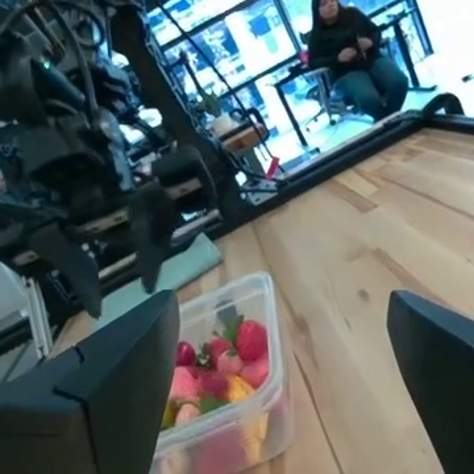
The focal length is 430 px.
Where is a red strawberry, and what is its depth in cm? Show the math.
Position in the image: (252, 335)
Endpoints: (252, 320), (252, 361)
Size in the image = 361 − 320 = 41 px
Real size ≈ 3.3 cm
Depth = focal length × real size / size in the image = 430 × 3.3 / 41 = 34.6 cm
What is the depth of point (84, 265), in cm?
33.3
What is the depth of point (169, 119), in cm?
66.2
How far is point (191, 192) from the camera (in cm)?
36.7
